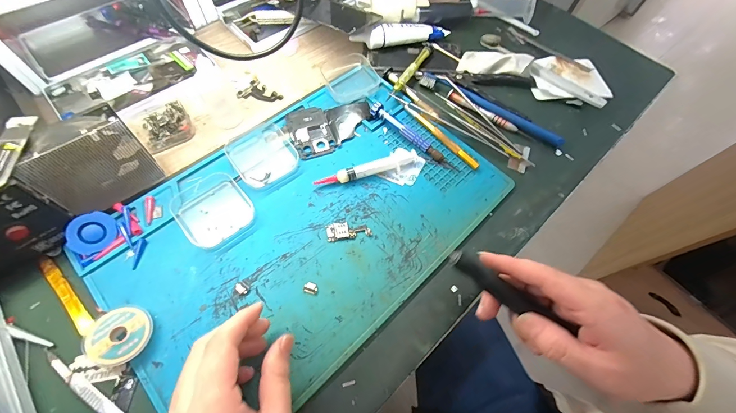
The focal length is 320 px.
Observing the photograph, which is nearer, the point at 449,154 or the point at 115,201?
the point at 115,201

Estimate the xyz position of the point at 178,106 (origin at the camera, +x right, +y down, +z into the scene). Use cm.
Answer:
(-21.7, -11.5, 36.5)

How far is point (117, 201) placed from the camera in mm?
302

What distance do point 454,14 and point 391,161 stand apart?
0.869ft

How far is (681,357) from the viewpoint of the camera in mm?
217

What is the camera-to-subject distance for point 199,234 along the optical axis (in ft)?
0.988

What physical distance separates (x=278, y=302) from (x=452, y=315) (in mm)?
156

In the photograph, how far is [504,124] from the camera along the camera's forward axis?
0.386m

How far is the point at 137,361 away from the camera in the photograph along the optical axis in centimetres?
25.4

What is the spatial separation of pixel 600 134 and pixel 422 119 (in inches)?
8.78

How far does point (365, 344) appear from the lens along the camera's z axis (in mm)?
272

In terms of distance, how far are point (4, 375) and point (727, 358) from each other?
537 millimetres

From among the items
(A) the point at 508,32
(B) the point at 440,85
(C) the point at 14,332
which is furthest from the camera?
(A) the point at 508,32

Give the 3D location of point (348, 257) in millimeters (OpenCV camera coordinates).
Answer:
(-19, 49, 304)

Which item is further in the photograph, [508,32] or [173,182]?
[508,32]

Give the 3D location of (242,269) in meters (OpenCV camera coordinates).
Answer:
(-0.116, 0.058, 0.293)

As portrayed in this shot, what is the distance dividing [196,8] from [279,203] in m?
0.320

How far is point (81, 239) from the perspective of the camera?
281mm

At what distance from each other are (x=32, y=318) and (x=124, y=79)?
27.6 cm

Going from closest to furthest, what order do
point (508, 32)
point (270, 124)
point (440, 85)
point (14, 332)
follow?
point (14, 332) < point (270, 124) < point (440, 85) < point (508, 32)

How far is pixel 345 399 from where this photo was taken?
0.829 feet

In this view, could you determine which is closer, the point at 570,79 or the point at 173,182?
the point at 173,182

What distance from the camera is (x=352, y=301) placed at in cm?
28.6
